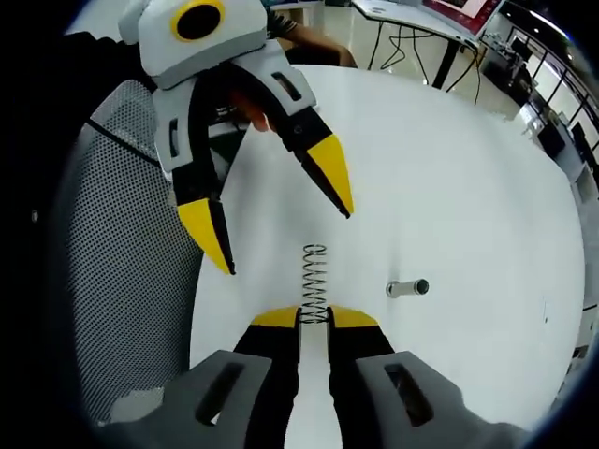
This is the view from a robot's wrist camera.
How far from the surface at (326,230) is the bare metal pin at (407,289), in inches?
It comes to 3.8in.
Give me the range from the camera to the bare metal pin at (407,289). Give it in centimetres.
It's 13.2cm away.
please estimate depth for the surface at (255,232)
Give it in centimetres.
Looks like 20.0cm.
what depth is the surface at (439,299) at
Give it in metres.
Maybe 0.163m.
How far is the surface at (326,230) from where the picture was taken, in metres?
Around 0.197m.
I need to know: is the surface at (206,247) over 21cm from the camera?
no
